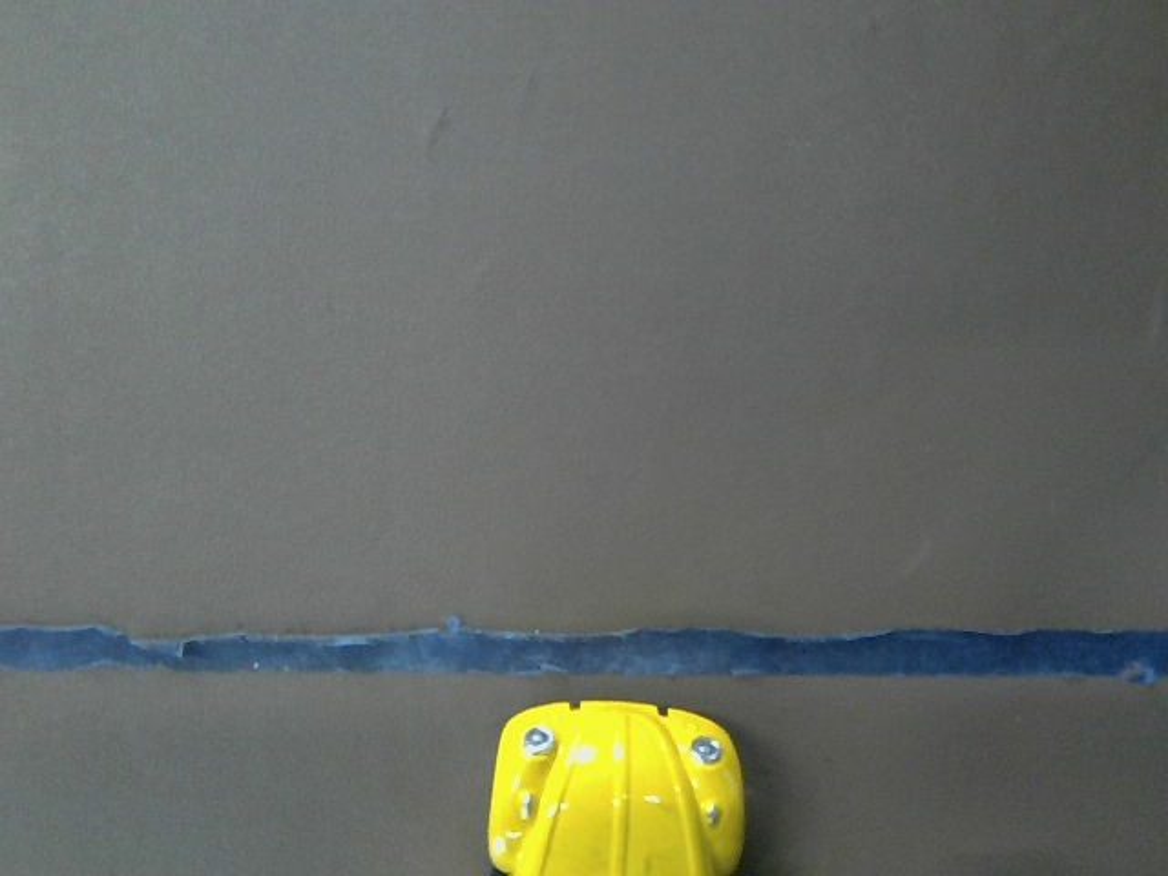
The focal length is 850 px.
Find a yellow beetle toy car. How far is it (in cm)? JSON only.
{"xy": [610, 789], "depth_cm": 15.3}
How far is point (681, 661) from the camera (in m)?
0.178
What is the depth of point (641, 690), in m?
0.178
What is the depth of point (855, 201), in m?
0.180
